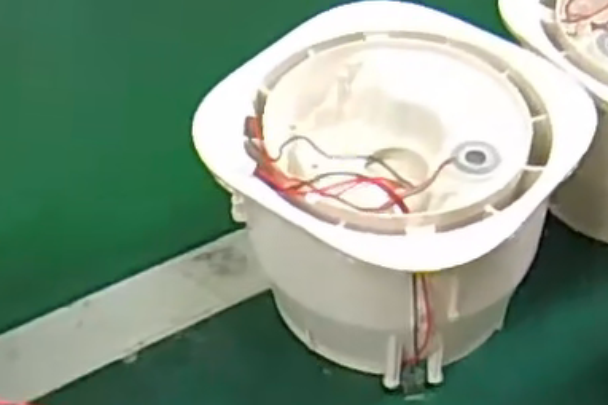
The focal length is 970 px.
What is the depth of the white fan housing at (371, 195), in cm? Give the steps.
Edge pixels: (205, 95), (534, 261)
Real size ≈ 16.2 cm
Apparent size = √((534 − 205)² + (261 − 95)²) = 369 px
Depth = focal length × real size ÷ apparent size = 970 × 16.2 ÷ 369 = 42.6 cm
